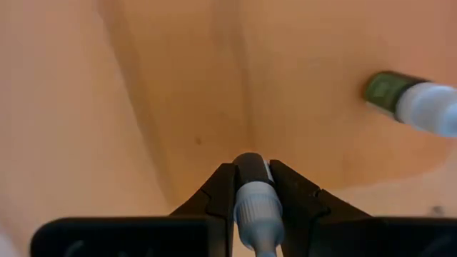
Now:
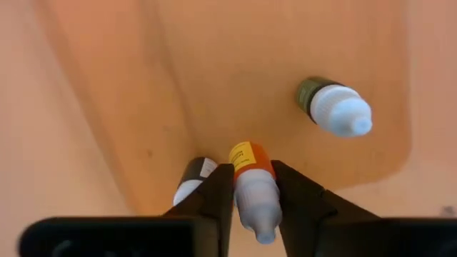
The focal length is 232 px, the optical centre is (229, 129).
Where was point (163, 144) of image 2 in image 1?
[215, 131]
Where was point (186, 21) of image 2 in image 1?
out of view
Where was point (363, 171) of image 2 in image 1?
[405, 166]
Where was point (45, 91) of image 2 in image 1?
[82, 61]
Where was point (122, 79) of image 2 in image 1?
[181, 55]
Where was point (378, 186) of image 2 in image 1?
[414, 181]
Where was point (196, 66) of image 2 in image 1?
[267, 48]
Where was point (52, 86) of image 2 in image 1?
[92, 55]
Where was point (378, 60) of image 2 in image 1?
[446, 59]
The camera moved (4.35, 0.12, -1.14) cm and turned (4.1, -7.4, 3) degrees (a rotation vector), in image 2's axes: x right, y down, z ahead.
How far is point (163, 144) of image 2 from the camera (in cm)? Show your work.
Same point in image 1: (215, 131)
Lens distortion: small
Without the rotation = (215, 131) rotated by (-4.1, 7.4, -3) degrees = (246, 148)
Parallax in x = 246 - 163 = 83 px
Pixels from centre = 246 - 229 = 17 px
Depth = (focal length * move right - pixels from centre * move ahead) / parallax = (232 * 4.35 - 17 * (-1.14)) / 83 = (1009.2 - (-19.38)) / 83 = 1028.58 / 83 = 12.4 cm
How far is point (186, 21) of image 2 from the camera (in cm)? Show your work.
Same point in image 1: out of view, so can't triangulate
Depth: about 10.3 cm
